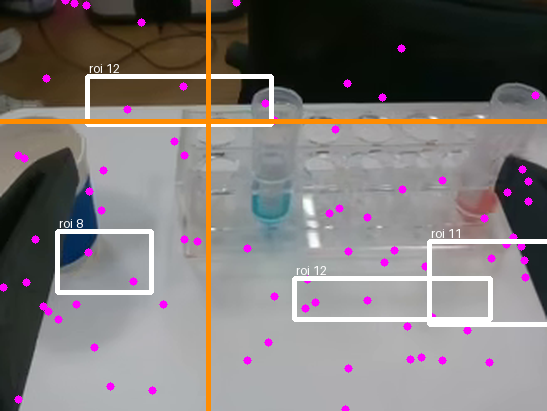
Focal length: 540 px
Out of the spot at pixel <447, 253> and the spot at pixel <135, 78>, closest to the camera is the spot at pixel <447, 253>.
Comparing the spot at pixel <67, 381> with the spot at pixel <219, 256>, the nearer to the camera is the spot at pixel <67, 381>.
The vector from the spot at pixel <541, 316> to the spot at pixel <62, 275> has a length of 33 centimetres.
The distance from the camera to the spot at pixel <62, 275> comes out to 37 centimetres.
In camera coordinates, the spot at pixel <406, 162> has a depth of 38 centimetres.
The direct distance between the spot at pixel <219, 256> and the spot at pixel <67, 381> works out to 13 centimetres.
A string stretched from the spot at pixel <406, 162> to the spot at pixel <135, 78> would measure 148 centimetres.
